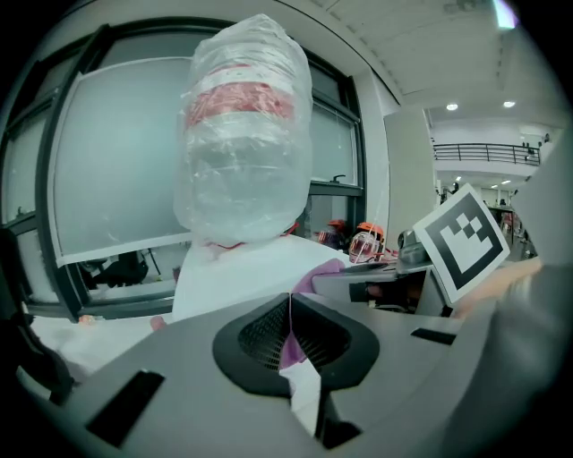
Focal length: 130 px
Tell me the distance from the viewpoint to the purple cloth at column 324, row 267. Approx. 16.9 cm.
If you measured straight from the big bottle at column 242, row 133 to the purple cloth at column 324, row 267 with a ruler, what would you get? Approx. 20.1 cm.
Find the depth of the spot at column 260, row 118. Approx. 14.8 cm.
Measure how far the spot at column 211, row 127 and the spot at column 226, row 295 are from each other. Approx. 21.0 cm.
